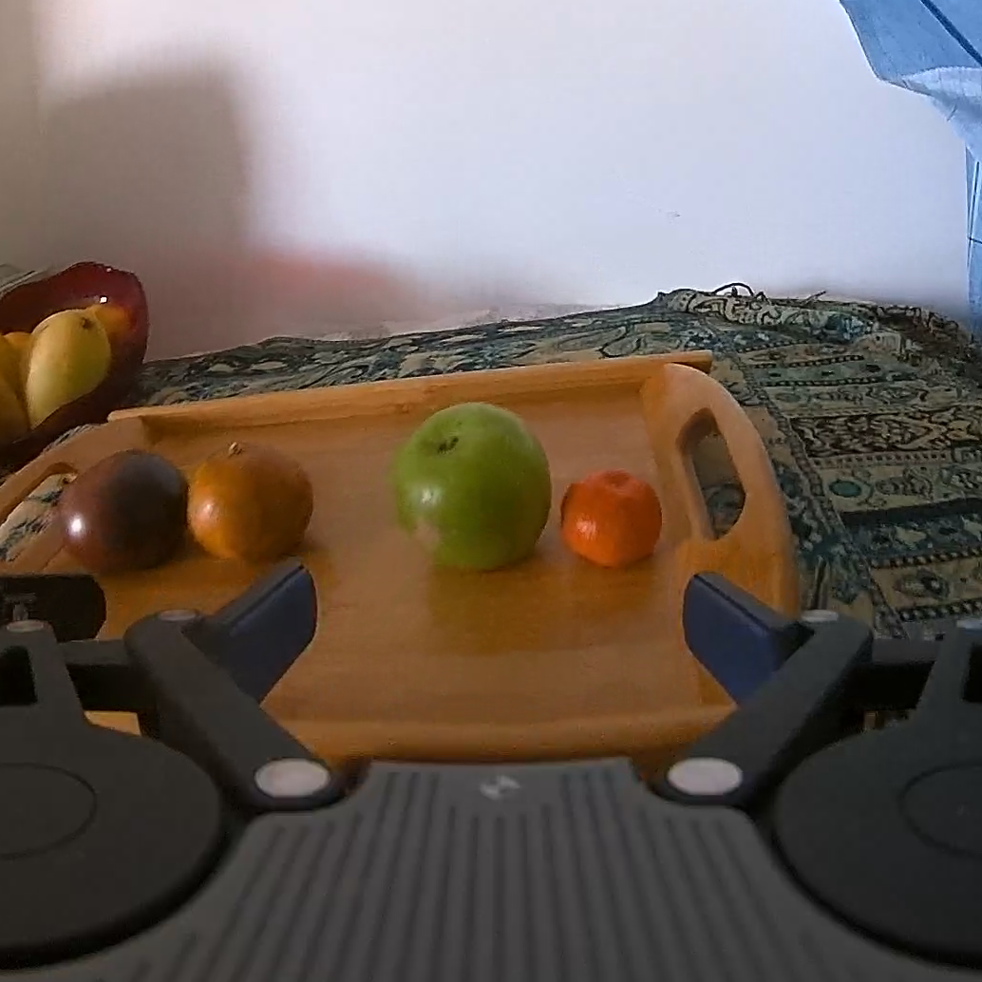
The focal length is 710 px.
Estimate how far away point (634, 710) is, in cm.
19.2
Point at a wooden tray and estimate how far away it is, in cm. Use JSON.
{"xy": [473, 655], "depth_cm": 22.4}
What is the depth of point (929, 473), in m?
0.290
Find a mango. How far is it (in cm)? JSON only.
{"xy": [66, 363], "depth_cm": 45.7}
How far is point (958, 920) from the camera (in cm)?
3.3
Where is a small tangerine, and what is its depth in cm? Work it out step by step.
Pixel: (611, 518)
Opposite edges: (560, 519), (662, 519)
Apparent span = 662 - 560 = 102 px
Physical span: about 3.6 cm
Distance from the camera = focal length * physical span / apparent span = 710 * 3.6 / 102 = 25.1 cm
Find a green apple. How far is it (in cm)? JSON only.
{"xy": [473, 486], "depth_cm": 23.9}
